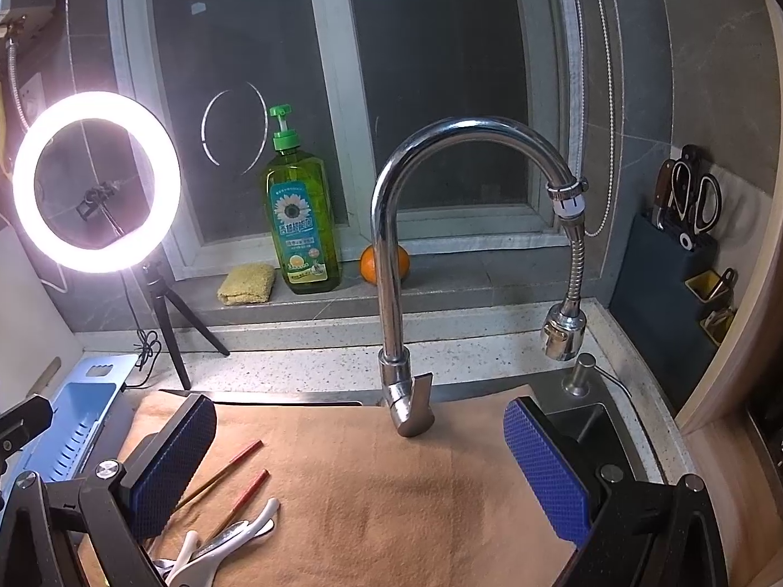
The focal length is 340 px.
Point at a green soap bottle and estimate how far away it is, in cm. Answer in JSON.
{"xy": [296, 202], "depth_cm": 44.9}
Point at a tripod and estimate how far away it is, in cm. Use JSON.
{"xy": [96, 197], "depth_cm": 39.9}
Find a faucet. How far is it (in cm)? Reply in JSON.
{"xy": [398, 372], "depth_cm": 37.7}
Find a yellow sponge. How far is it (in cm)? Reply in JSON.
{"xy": [247, 284], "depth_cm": 53.7}
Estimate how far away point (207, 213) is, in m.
0.597
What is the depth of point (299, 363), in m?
0.538
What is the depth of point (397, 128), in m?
0.510
